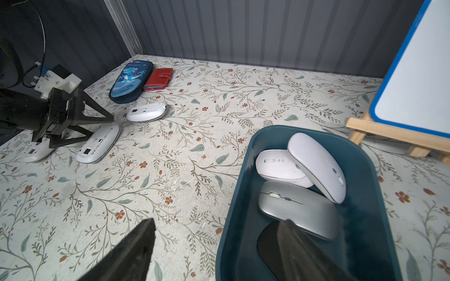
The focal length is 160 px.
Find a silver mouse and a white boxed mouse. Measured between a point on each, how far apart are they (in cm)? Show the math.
Silver mouse: pixel (285, 201), depth ≈ 23.1 cm
White boxed mouse: pixel (144, 113), depth ≈ 41.1 cm
Offset in the image plane ≈ 32.5 cm
Depth offset = 41.1 - 23.1 = 18.0 cm
Straight-line distance = √(offset in the image plane² + depth offset²) = √(32.5² + 18.0²) = 37.2 cm
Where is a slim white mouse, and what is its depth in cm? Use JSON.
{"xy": [316, 162], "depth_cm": 23.0}
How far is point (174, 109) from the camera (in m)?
0.450
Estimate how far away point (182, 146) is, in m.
0.360
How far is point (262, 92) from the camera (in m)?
0.443
